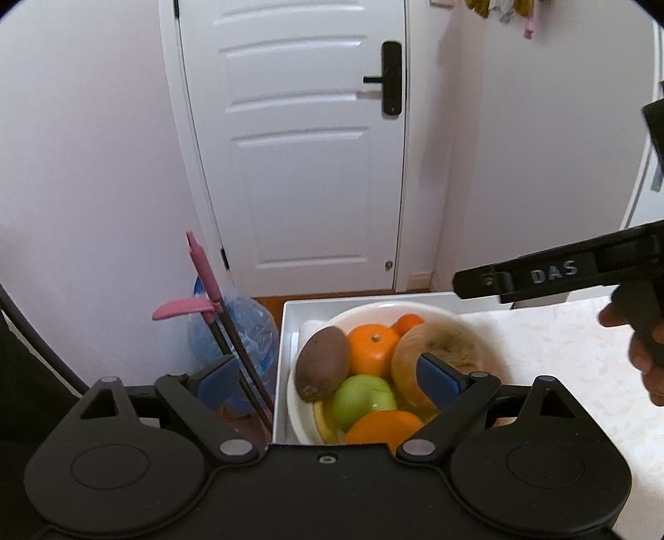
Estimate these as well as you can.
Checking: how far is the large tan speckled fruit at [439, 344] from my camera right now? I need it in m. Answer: 0.218
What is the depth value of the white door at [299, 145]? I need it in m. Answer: 1.029
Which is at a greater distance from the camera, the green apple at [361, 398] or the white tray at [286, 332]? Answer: white tray
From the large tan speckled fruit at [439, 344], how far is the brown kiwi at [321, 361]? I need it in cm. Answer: 9.1
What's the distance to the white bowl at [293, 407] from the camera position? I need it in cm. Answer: 23.4
